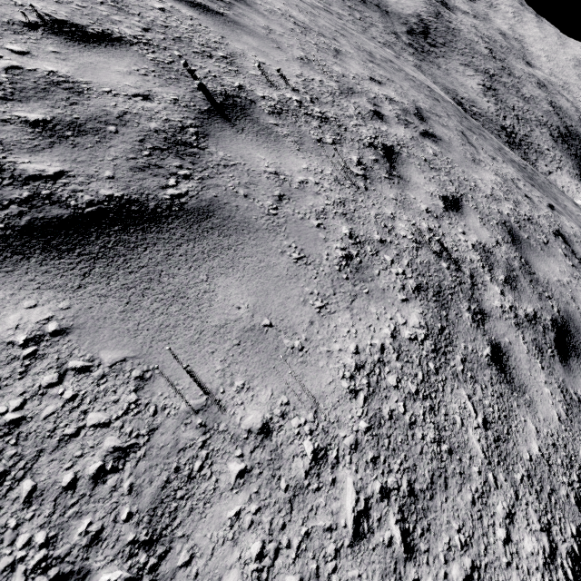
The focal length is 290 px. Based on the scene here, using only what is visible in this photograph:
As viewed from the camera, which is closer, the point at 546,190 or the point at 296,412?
the point at 296,412

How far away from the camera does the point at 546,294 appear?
344 cm

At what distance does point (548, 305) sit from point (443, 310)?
196 cm

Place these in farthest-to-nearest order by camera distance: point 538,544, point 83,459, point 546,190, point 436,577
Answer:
point 546,190 > point 538,544 > point 436,577 > point 83,459

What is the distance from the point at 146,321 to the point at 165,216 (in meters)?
0.66

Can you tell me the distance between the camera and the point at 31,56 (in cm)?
185

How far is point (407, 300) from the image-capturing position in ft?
7.19

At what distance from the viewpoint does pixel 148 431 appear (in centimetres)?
106

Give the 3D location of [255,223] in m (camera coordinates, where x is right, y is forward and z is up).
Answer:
(-0.23, 1.92, 0.44)

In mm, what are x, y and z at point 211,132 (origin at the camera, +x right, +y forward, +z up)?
(-621, 2270, 1238)

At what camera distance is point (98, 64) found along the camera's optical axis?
2111 millimetres

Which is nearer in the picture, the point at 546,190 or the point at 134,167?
the point at 134,167

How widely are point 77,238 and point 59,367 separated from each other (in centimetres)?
61

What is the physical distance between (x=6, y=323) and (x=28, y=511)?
24.5 inches

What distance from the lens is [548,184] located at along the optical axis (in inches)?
590

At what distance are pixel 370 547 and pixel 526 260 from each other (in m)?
4.08

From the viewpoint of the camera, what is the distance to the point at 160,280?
1.40m

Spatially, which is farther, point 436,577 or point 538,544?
point 538,544

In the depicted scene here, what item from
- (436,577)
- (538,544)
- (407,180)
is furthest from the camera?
(407,180)

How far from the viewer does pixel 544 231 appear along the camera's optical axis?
5020mm

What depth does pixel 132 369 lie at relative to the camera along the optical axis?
1146 millimetres

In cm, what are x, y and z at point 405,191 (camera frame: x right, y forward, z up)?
(132, 333, 114)

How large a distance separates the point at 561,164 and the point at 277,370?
7884 cm
